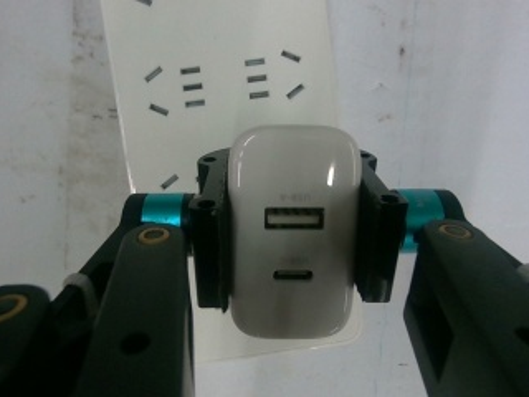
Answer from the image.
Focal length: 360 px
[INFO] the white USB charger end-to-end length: 60 mm
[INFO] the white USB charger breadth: 33 mm
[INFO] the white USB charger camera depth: 97 mm
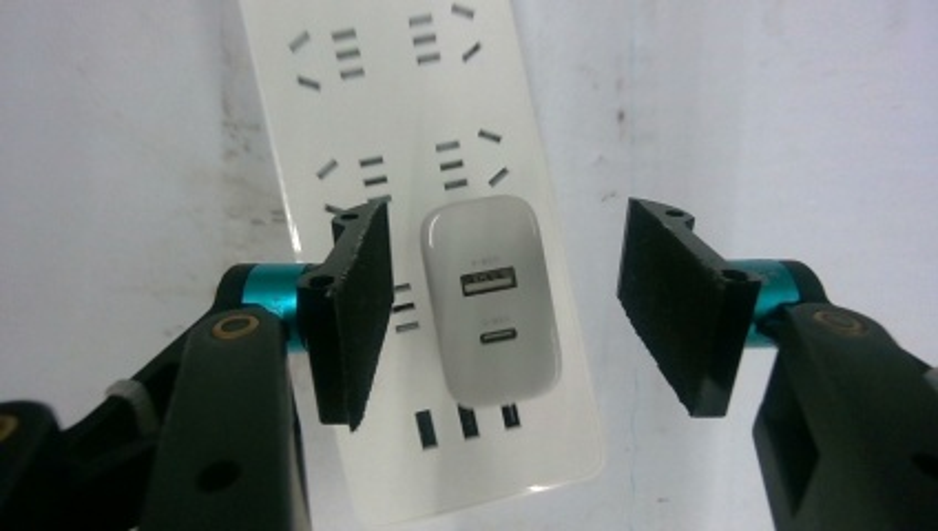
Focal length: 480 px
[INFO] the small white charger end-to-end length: 67 mm
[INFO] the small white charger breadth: 38 mm
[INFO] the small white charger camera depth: 157 mm
